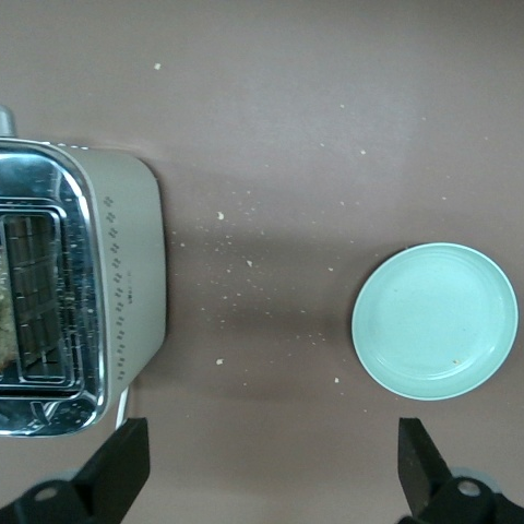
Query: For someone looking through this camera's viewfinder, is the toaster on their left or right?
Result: left
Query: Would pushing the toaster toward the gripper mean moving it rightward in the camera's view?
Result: yes
